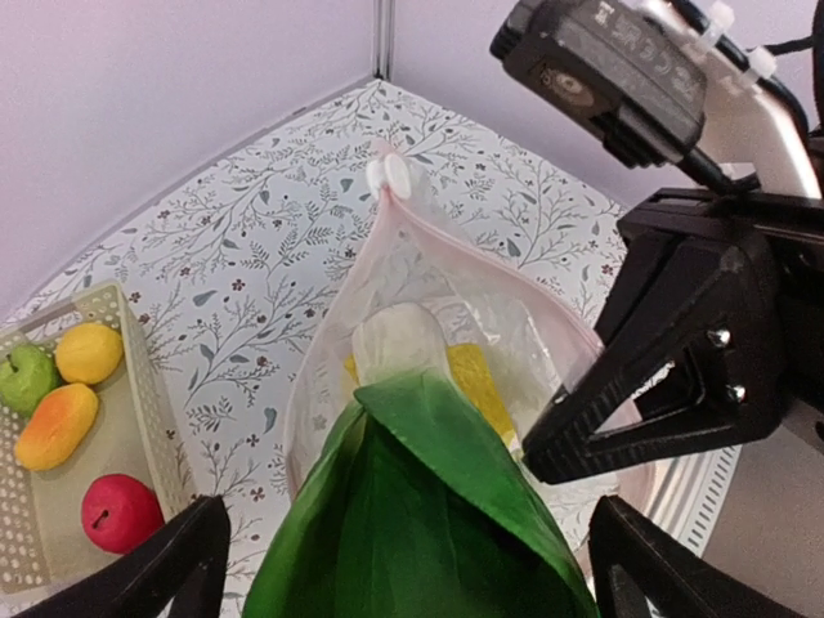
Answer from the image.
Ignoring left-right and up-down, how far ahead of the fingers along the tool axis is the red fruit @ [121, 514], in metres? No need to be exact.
0.12m
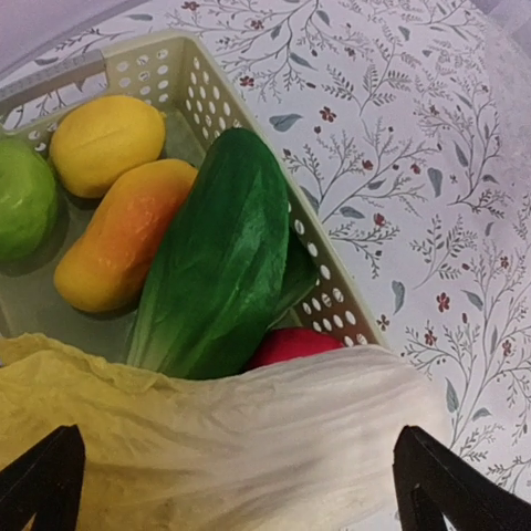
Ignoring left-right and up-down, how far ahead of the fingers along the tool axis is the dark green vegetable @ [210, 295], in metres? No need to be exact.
0.09m
